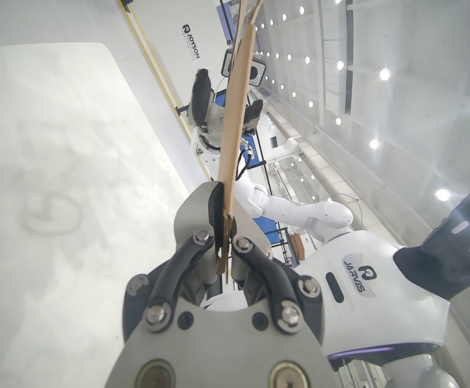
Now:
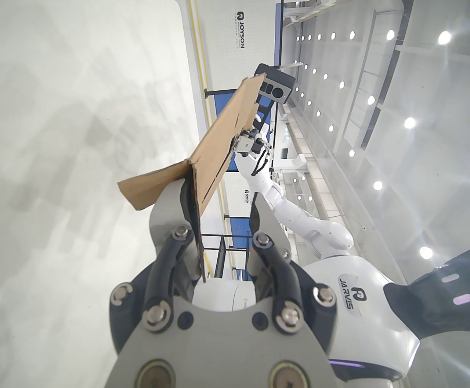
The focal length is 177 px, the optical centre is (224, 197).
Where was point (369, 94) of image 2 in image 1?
[337, 60]
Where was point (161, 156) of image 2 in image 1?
[125, 194]
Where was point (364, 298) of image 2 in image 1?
[374, 275]
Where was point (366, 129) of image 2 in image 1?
[345, 94]
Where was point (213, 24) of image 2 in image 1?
[164, 44]
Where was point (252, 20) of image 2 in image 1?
[199, 28]
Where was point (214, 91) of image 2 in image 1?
[185, 106]
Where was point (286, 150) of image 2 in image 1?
[274, 138]
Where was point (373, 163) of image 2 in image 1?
[363, 124]
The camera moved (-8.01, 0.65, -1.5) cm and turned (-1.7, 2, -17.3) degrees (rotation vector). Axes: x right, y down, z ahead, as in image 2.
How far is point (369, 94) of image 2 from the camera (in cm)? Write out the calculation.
Same point in image 1: (337, 60)
Lens distortion: too large to triangulate
Estimated depth ≈ 382.3 cm
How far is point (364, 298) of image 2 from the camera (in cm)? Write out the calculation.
Same point in image 1: (374, 275)
Lens distortion: too large to triangulate
Estimated depth ≈ 38.8 cm
